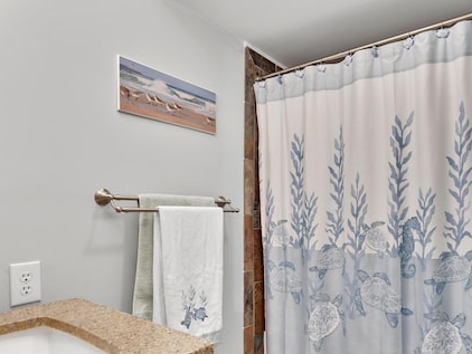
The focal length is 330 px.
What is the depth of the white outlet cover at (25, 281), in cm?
103.0
